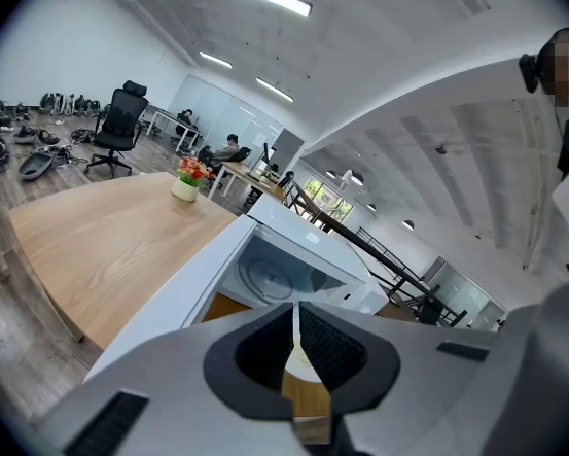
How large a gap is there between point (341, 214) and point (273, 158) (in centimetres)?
317.6

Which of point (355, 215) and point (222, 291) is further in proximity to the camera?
point (355, 215)

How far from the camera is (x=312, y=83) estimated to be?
115.94 inches

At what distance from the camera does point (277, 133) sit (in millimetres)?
4517

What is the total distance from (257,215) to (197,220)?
419 millimetres

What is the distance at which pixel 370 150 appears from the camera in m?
3.969

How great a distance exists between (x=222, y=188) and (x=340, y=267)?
11.404ft

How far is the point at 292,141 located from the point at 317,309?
5.483m

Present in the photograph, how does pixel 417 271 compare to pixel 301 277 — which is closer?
pixel 301 277

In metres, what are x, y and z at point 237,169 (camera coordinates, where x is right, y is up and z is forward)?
(-0.666, 0.813, 2.054)

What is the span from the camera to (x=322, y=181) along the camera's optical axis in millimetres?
5479

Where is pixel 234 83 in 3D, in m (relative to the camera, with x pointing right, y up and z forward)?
(-1.603, 4.340, 3.596)

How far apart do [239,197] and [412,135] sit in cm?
406.7

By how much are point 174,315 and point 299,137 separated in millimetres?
5461

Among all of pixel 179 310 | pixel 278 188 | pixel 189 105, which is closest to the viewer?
pixel 179 310

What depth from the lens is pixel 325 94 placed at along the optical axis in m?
3.007

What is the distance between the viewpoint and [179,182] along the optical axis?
2.058 ft

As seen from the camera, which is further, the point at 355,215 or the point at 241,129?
the point at 355,215

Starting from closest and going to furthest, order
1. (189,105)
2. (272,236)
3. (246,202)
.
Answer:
(272,236) → (246,202) → (189,105)

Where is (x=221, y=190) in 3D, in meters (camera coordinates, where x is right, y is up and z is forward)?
(-1.358, 0.792, 3.203)

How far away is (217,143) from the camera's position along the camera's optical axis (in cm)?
438.8

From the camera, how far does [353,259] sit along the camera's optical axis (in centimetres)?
49.2

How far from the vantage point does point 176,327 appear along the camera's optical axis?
81 millimetres
